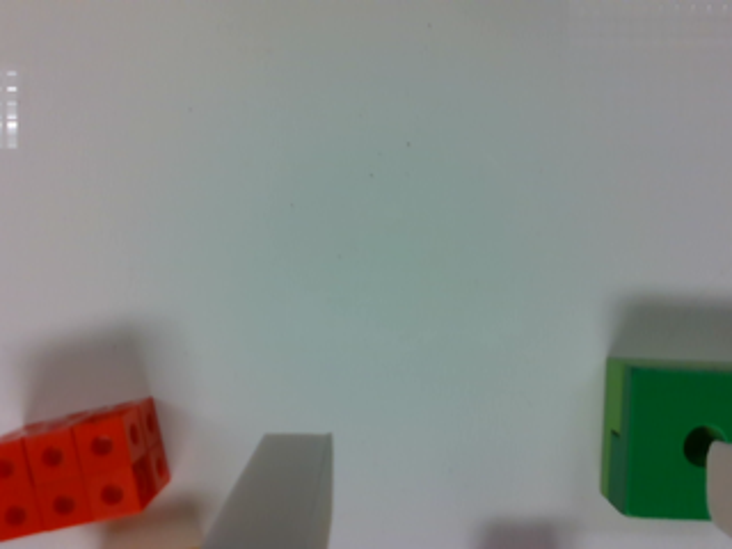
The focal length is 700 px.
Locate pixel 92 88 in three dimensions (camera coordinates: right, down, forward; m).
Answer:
(-0.117, -0.079, 0.302)

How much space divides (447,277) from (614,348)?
0.256 feet

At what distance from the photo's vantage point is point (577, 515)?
30.7 centimetres

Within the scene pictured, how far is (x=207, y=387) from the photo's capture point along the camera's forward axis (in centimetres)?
30.6

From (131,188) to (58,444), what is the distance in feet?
0.355

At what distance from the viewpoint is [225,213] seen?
0.995 feet

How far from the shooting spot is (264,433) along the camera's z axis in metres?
0.307

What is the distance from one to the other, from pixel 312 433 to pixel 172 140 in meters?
0.140

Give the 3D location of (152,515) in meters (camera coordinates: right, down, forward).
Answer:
(-0.094, 0.106, 0.308)

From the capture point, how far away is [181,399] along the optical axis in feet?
1.005

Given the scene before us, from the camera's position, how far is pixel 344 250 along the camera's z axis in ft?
0.996

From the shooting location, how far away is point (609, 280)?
0.996 ft

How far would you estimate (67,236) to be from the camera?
0.304 m

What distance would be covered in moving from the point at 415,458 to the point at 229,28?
20.1 centimetres

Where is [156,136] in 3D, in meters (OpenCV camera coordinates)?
(-0.090, -0.059, 0.302)

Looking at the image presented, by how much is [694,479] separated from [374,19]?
22.8cm

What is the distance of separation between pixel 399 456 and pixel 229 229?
123mm

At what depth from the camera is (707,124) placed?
0.301m
